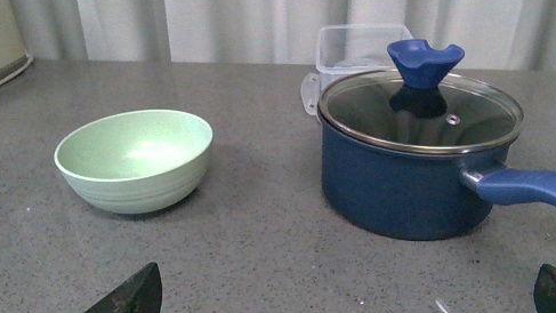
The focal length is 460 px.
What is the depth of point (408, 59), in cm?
35.7
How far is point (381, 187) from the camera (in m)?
0.348
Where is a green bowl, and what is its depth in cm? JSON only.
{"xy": [137, 161], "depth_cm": 45.6}
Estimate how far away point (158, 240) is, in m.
0.372
